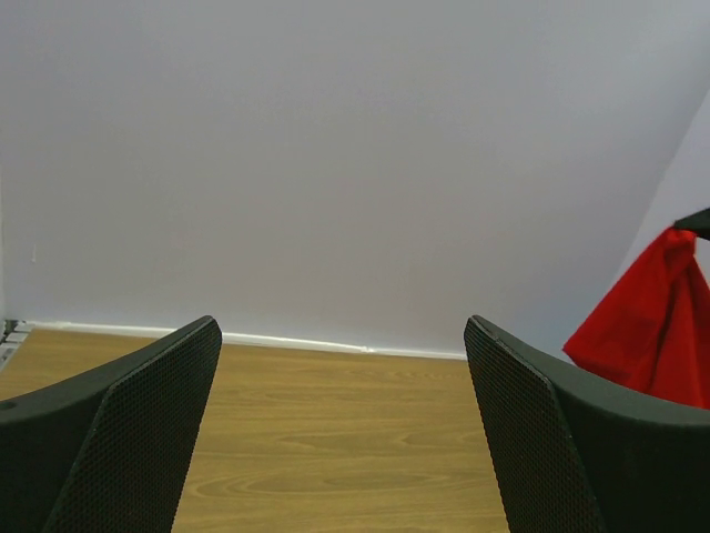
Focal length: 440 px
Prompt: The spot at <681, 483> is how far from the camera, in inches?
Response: It's roughly 2.1 in from the lens.

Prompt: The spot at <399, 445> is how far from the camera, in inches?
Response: It's roughly 25.3 in from the lens.

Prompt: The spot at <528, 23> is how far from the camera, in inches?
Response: It's roughly 27.6 in from the lens.

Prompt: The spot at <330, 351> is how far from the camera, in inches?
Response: It's roughly 33.1 in from the lens.

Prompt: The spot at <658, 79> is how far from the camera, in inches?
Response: It's roughly 31.9 in from the lens.

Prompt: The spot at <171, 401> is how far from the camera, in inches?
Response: It's roughly 4.4 in from the lens.

